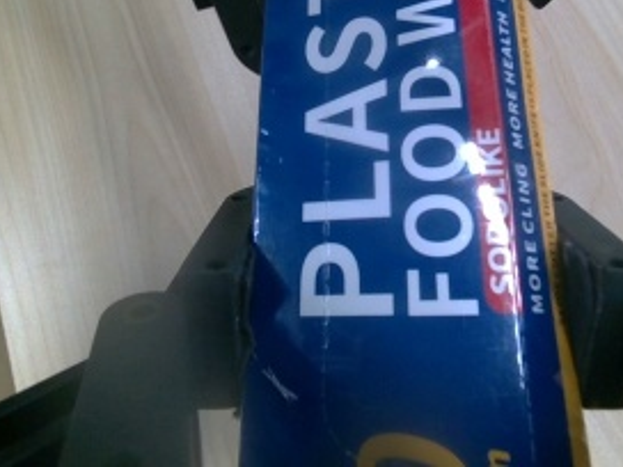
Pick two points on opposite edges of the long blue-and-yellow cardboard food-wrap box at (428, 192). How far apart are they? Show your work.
Actual span: about 4.6 cm
Opposite edges: (257, 192), (548, 192)
Apparent span = 548 - 257 = 291 px
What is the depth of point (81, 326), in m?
0.197
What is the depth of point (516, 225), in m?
0.074
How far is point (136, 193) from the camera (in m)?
0.214
